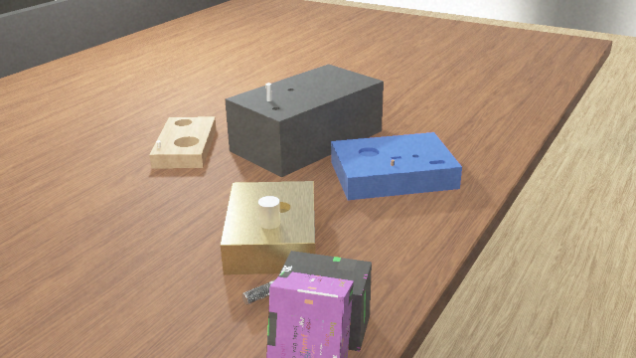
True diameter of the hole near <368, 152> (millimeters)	26 millimetres
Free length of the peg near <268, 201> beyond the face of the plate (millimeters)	26 millimetres
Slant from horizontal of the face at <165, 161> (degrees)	90 degrees
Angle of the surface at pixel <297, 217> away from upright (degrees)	90 degrees
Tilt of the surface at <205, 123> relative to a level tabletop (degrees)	1 degree
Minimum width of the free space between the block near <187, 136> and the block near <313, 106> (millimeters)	28 millimetres
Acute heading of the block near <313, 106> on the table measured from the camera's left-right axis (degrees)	45 degrees
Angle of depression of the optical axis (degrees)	29 degrees
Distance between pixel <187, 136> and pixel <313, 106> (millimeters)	185 millimetres
